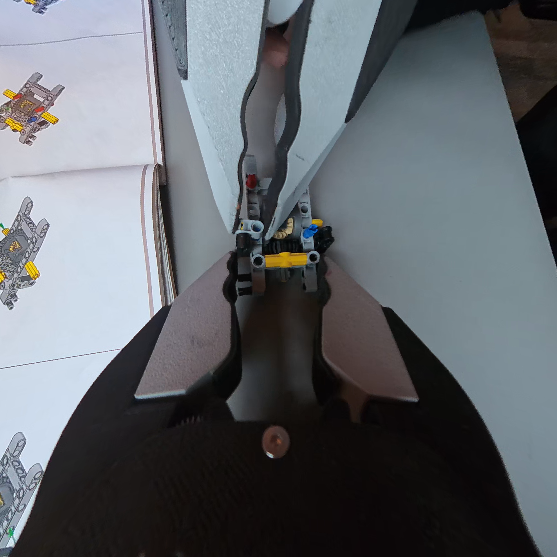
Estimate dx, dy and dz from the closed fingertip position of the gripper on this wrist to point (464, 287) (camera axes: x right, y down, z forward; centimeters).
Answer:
(12.3, 2.1, 0.2)

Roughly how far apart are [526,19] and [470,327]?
2.08 m

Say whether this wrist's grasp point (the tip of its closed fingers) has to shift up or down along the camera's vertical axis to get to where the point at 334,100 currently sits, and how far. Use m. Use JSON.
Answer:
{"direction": "up", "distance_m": 0.057}

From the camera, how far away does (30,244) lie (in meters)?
0.14

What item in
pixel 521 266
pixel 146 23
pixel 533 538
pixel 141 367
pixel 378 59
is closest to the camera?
pixel 141 367

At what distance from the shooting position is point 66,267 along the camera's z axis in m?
0.14

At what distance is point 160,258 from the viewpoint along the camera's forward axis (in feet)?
0.47

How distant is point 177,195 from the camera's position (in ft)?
0.53

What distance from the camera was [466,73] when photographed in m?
0.20

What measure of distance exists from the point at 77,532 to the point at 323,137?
13.2 cm

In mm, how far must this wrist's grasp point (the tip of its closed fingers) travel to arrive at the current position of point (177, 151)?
108

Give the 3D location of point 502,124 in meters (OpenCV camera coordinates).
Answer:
(0.178, -0.123, 0.186)

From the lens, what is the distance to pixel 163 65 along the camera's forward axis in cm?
18.9

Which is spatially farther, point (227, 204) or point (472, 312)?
point (472, 312)

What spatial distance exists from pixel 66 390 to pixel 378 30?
8.62 inches

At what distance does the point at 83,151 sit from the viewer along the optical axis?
16.4 cm

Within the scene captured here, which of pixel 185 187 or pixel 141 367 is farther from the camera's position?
pixel 185 187

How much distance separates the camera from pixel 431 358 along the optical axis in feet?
0.24

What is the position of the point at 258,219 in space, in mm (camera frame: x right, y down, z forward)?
(-12, -36, 141)

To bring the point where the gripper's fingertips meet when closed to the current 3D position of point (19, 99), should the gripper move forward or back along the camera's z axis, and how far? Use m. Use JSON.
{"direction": "forward", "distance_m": 0.019}

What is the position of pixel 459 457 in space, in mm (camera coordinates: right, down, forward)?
(39, 39, 51)

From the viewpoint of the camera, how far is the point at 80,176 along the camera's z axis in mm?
149

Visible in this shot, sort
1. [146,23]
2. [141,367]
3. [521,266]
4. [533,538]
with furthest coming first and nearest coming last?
1. [146,23]
2. [521,266]
3. [533,538]
4. [141,367]

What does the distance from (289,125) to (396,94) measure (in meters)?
0.15

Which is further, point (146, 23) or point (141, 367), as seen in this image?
point (146, 23)

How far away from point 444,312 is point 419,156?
4.60 inches

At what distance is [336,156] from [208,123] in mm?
113
